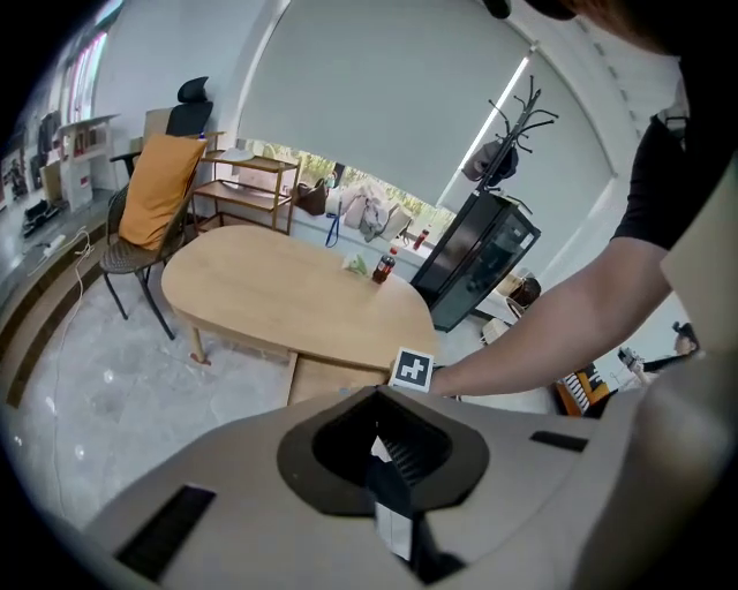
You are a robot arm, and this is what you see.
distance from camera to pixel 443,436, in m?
~0.06 m
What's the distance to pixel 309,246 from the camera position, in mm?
~733 mm
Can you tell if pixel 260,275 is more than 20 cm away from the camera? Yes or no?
yes
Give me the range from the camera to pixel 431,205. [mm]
~1335 mm
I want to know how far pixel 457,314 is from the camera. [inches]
~51 in
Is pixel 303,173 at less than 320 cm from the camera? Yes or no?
yes
